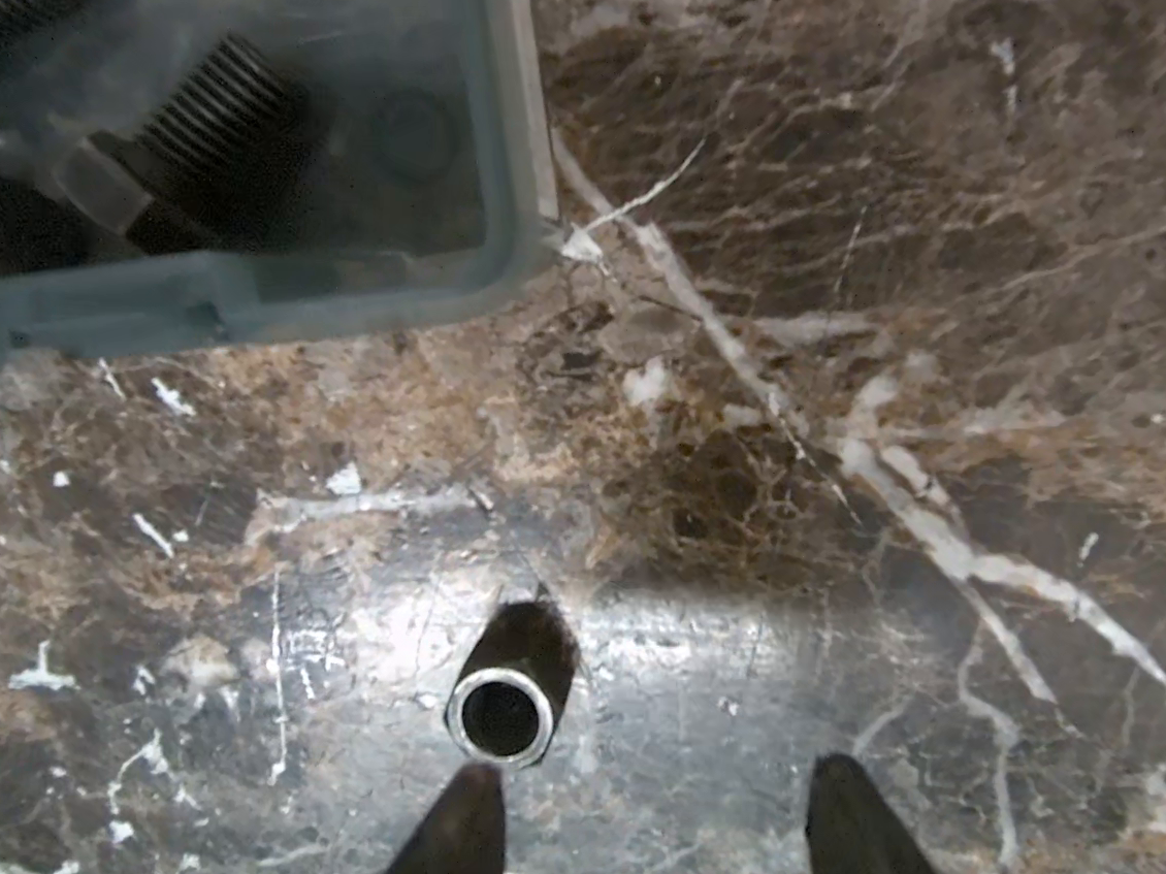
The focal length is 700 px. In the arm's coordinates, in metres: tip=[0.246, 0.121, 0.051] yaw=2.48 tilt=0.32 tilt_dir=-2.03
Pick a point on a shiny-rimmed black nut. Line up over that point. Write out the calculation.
Shiny-rimmed black nut: pixel (499, 709)
Going straight down, the gripper lands at: (674, 642)
Offset right in the picture ≈ -0.033 m
Offset up in the picture ≈ -0.011 m
Picture right, in the arm's axes = (cos(yaw), sin(yaw)) = (cos(2.48), sin(2.48)) = (-0.789, 0.614)
Picture up, in the arm's axes = (-sin(yaw), cos(yaw)) = (-0.614, -0.789)
Move = offset right * picture right + offset up * picture up = -0.033 * (-0.789, 0.614) + (-0.011) * (-0.614, -0.789) = (0.033, -0.012) m
Target = tip + move = (0.246, 0.121) + (0.033, -0.012) = (0.279, 0.109) m
Length of the move = sqrt(0.033^2 + (-0.012)^2) = 0.035 m
Lined up before the move (within 0.02 m)? 0.035 >= 0.02, so no
